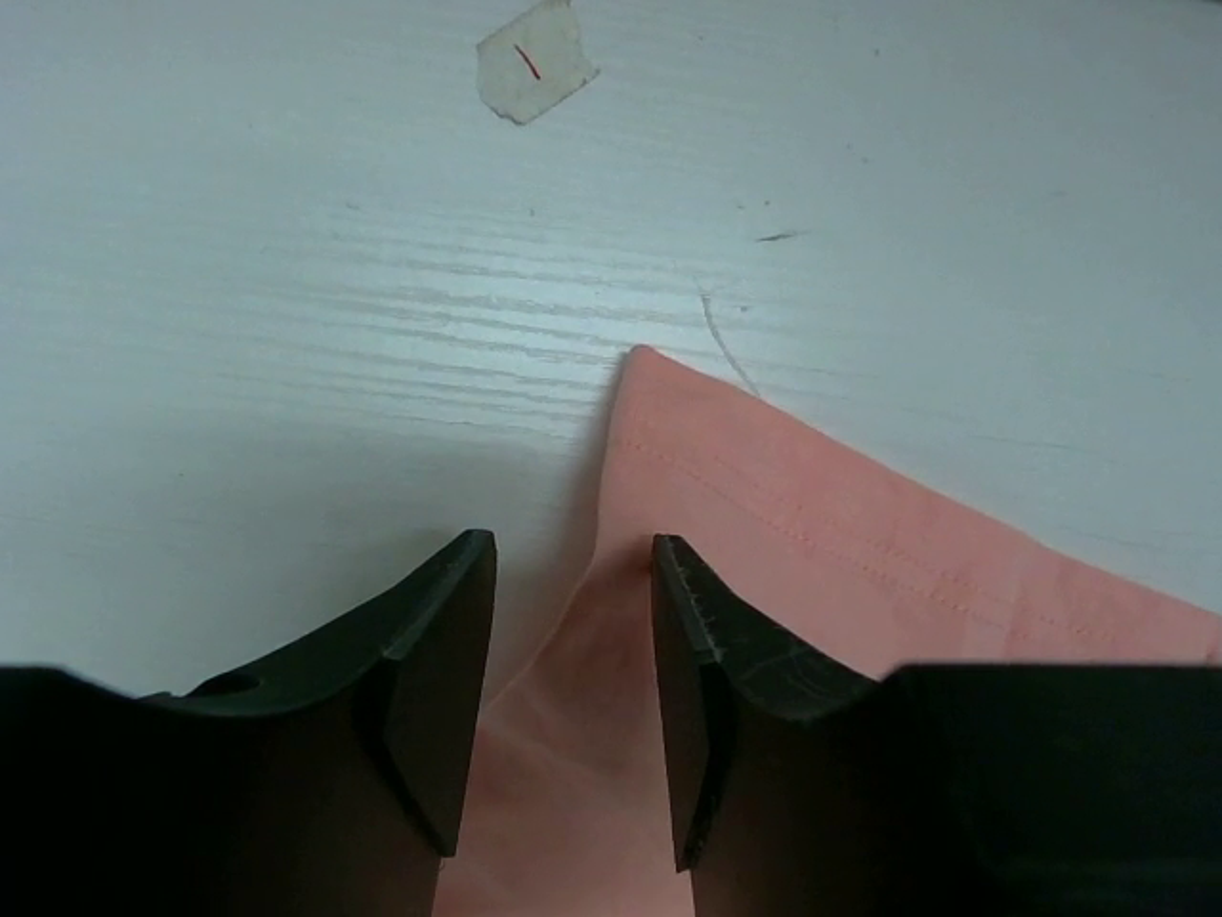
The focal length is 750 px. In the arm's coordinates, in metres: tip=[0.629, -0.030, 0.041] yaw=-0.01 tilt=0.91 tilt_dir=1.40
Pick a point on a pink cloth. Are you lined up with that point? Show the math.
Pink cloth: pixel (888, 574)
Going straight down, the gripper lands at: (551, 537)
Offset right in the image ≈ 0.085 m
Offset up in the image ≈ -0.011 m
Image right, in the arm's axes = (cos(yaw), sin(yaw)) = (cos(-0.01), sin(-0.01)) = (1.000, -0.010)
Image up, in the arm's axes = (-sin(yaw), cos(yaw)) = (0.010, 1.000)
Move = offset right × image right + offset up × image up = 0.085 × (1.000, -0.010) + (-0.011) × (0.010, 1.000) = (0.085, -0.012) m
New position = tip + move = (0.629, -0.030) + (0.085, -0.012) = (0.714, -0.042) m
Distance to move = √(0.085² + (-0.012)²) = 0.086 m
Lined up (within 0.02 m)? 0.086 ≥ 0.02, so no
